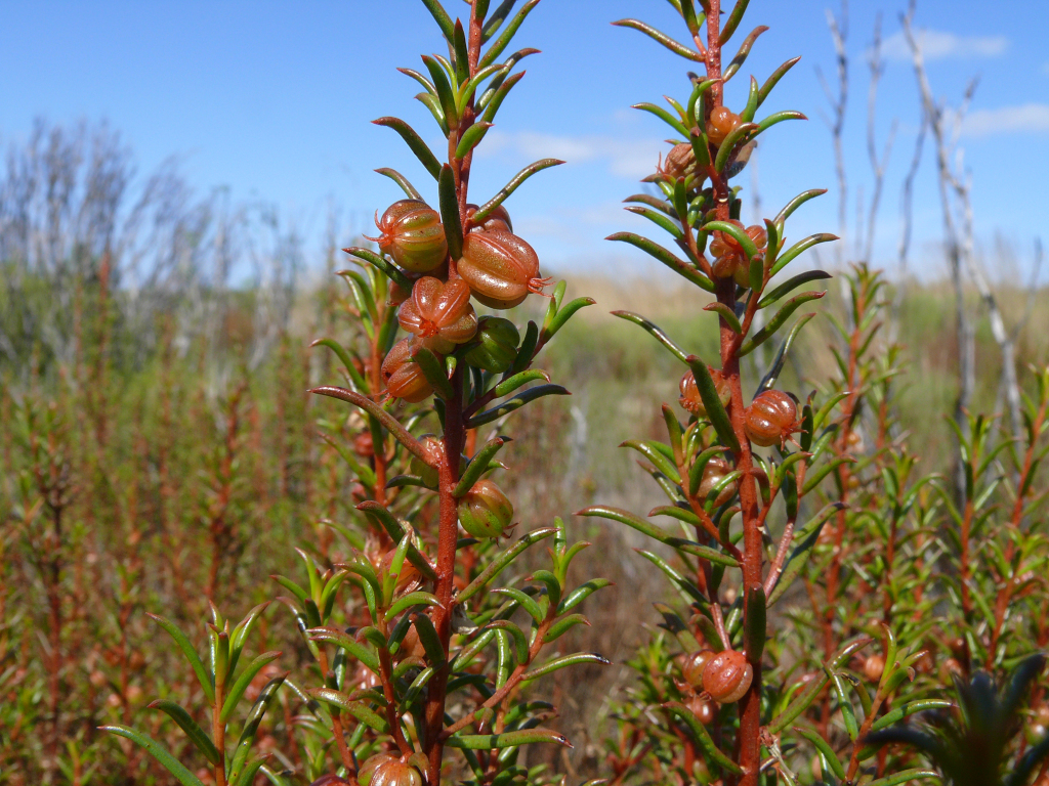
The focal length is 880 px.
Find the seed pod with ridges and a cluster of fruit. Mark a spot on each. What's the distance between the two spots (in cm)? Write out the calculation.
Seed pod with ridges: pixel (499, 268), depth ≈ 6.5 cm
Cluster of fruit: pixel (454, 315), depth ≈ 6.4 cm
Offset in the image plane ≈ 0.5 cm
Depth offset = 6.5 - 6.4 = 0.1 cm
Total distance = sqrt(offset in the image plane^2 + depth offset^2) = sqrt(0.5^2 + 0.1^2) = 0.5 cm
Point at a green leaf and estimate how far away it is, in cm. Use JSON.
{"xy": [506, 739], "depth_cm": 6.7}
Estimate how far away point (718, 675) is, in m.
0.073
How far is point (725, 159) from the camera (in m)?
0.078
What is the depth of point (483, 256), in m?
0.066
